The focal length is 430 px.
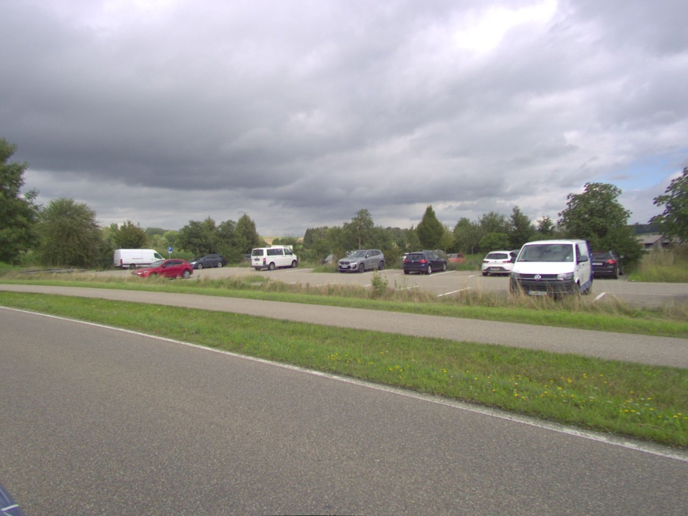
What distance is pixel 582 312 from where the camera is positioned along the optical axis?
39.3 ft

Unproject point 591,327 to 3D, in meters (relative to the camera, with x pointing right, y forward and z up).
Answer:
(5.30, 9.61, -1.44)

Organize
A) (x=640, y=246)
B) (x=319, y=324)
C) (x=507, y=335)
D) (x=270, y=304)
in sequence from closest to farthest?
(x=507, y=335)
(x=319, y=324)
(x=270, y=304)
(x=640, y=246)

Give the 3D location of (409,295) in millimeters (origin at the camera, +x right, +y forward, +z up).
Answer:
(2361, 15906, -1346)

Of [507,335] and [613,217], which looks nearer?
[507,335]

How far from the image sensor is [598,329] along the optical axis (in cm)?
952

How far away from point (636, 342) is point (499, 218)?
52.9 meters

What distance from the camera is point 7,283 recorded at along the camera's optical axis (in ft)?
90.4

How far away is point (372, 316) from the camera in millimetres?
11571

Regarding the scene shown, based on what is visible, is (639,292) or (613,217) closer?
(639,292)

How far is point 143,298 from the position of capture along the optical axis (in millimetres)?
17252

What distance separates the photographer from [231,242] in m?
49.3

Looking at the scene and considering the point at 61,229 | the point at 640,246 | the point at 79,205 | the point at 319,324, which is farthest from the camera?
the point at 79,205

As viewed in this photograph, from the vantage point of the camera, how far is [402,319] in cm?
1091

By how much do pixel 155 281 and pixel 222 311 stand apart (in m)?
14.4

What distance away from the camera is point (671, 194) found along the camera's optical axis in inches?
896

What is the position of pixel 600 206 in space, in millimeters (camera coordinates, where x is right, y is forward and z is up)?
(15273, 26762, 2991)

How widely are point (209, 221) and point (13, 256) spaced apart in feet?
106

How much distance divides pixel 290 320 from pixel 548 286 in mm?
7773

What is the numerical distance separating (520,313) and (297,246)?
58287 mm

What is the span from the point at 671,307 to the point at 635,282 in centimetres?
1044

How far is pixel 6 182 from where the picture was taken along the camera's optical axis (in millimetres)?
33559

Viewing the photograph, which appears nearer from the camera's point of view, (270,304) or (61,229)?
(270,304)
